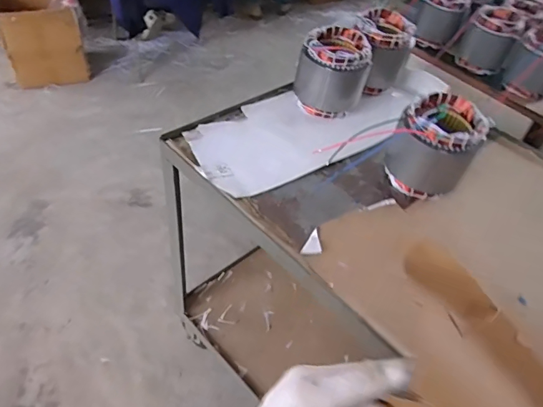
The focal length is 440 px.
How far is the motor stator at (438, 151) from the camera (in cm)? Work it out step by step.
Edge pixels: (462, 97), (401, 192)
Physical span ≈ 22.1 cm
Apparent span = √((462 - 401)² + (192 - 97)²) = 113 px
Distance = focal length × physical span / apparent span = 440 × 22.1 / 113 = 86.1 cm
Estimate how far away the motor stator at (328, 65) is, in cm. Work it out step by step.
Edge pixels: (332, 24), (332, 118)
Physical span ≈ 21.4 cm
Apparent span = 118 - 24 = 94 px
Distance = focal length × physical span / apparent span = 440 × 21.4 / 94 = 100.2 cm
